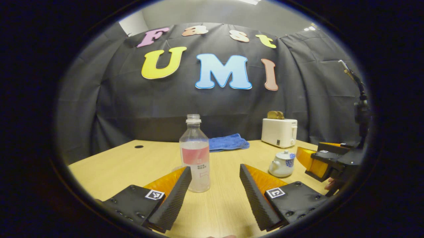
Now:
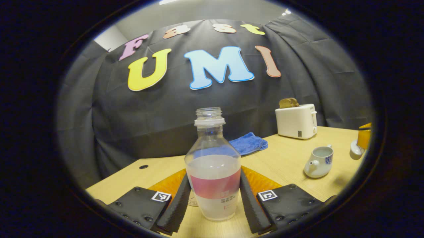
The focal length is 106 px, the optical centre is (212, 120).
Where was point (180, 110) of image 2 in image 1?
[182, 103]
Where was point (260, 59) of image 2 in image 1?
[262, 71]
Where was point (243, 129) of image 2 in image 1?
[232, 130]
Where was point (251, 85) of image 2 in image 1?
[247, 93]
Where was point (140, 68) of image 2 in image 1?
[155, 59]
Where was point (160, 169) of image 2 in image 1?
[153, 150]
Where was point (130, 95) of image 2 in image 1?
[141, 81]
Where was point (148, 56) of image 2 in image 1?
[165, 49]
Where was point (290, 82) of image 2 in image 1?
[284, 97]
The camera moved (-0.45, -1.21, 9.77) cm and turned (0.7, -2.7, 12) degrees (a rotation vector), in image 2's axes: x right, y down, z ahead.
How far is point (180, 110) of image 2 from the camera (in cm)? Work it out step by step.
In image 1: (182, 103)
Lens distortion: small
Without the rotation = (182, 103) rotated by (-0.7, 2.7, -12) degrees = (185, 111)
Shift in x = 185 - 180 = 5 px, too small to triangulate
Estimated depth ≈ 53.8 cm
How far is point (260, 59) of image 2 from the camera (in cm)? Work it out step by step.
In image 1: (262, 71)
Lens distortion: too large to triangulate
Estimated depth ≈ 53.0 cm
